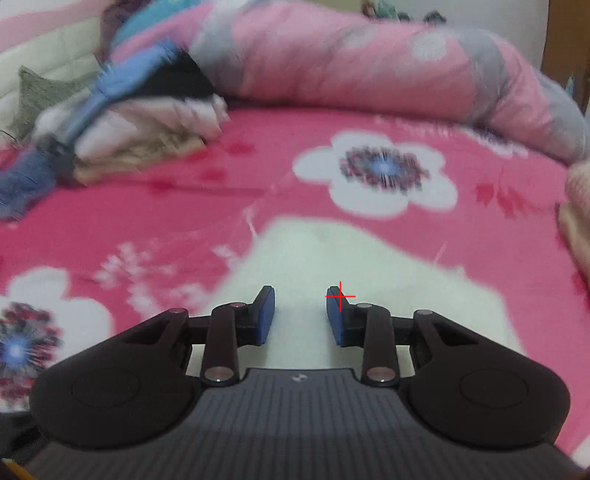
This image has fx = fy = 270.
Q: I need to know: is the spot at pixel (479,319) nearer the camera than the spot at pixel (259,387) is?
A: no
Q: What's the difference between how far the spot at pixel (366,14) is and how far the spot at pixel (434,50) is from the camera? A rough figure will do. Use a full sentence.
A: Taking the spot at pixel (434,50) as the reference, the spot at pixel (366,14) is farther away by 1050mm.
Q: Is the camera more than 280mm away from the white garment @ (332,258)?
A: no
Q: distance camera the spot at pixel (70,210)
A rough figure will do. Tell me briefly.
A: The depth of the spot at pixel (70,210) is 315mm.
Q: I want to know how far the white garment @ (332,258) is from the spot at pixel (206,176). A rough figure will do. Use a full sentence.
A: A straight line from the white garment @ (332,258) to the spot at pixel (206,176) would be 267mm long.
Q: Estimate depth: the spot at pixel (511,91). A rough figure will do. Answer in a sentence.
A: The distance between the camera and the spot at pixel (511,91) comes out to 461mm.
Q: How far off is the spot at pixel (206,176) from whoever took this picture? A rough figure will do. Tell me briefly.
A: The spot at pixel (206,176) is at a depth of 379mm.
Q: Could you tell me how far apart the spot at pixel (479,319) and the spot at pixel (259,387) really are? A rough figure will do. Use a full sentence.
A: From the spot at pixel (479,319) to the spot at pixel (259,387) it is 161mm.
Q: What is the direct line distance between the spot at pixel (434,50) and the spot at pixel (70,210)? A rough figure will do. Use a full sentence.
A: The distance from the spot at pixel (434,50) to the spot at pixel (70,210) is 728mm.
